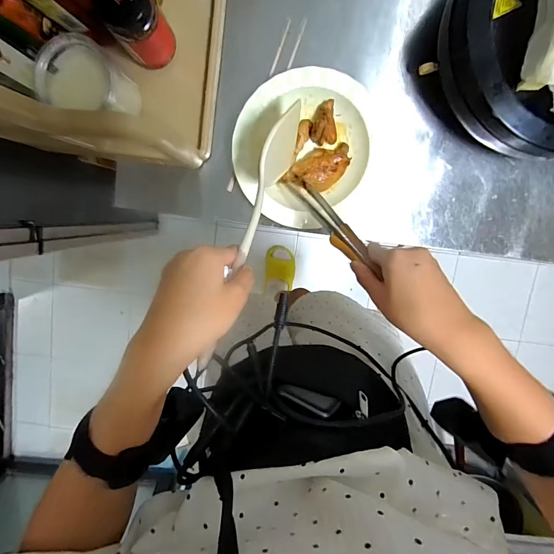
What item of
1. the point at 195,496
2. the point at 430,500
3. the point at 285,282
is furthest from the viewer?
the point at 285,282

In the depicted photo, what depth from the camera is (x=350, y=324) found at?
557 mm

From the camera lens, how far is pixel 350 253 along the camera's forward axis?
1.246 ft

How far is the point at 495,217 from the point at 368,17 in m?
0.33

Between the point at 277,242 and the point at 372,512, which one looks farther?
the point at 277,242

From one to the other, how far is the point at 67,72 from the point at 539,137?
569 millimetres

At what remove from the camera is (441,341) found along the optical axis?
0.959 ft

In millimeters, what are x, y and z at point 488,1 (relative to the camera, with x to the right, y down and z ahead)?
(219, -288, 364)

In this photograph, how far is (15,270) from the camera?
1.19 meters

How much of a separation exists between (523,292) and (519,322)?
0.11 metres

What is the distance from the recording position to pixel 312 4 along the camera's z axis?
0.46 m

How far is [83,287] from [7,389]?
0.49m

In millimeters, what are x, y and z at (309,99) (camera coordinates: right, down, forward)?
(43, -239, 456)

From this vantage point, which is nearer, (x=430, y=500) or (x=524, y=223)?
(x=430, y=500)

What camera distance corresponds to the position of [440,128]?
0.49m

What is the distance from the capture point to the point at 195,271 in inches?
10.00

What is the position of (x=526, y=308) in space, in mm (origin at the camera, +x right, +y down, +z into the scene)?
(898, 110, 1304)

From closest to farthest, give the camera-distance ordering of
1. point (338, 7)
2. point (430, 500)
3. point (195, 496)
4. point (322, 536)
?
point (322, 536) < point (195, 496) < point (430, 500) < point (338, 7)

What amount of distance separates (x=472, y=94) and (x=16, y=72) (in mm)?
513

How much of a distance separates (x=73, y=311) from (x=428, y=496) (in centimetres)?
136.9

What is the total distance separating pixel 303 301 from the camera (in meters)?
0.71

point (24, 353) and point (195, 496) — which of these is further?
point (24, 353)

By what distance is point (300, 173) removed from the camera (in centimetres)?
46.3
